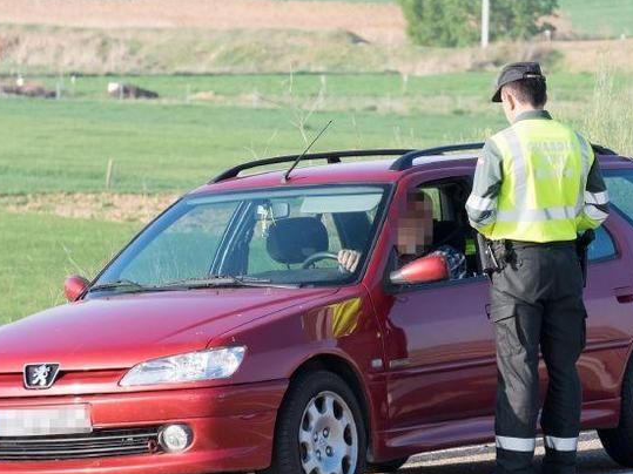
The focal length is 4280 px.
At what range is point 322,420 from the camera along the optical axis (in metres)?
17.5

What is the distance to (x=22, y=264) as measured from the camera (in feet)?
204

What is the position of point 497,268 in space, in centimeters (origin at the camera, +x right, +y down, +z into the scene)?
(79, 14, 1858)

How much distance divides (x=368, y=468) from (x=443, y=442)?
2673 millimetres

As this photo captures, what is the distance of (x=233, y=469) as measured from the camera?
16.7 meters

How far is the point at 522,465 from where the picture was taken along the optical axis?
18331 millimetres

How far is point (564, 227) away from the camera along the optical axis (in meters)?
18.7

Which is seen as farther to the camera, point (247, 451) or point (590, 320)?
point (590, 320)

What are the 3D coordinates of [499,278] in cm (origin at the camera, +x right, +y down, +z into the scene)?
(80, 18, 1862)

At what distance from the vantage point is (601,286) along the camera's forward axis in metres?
20.5

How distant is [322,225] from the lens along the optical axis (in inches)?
752

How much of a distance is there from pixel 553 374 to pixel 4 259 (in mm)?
44410

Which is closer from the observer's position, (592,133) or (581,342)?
(581,342)

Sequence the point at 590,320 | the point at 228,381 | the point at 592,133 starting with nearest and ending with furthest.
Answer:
the point at 228,381
the point at 590,320
the point at 592,133

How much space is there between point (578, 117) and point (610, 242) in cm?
2120

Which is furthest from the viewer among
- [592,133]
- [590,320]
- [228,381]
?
[592,133]

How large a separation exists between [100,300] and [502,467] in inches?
74.4

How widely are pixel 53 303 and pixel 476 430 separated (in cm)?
2246

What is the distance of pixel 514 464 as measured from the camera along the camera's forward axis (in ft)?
60.1

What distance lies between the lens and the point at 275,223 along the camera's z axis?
19.4 metres

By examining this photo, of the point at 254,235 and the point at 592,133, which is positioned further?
the point at 592,133

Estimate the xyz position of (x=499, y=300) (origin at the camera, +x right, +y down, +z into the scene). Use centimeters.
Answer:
(80, 28, 1858)

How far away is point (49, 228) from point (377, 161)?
53.3 metres
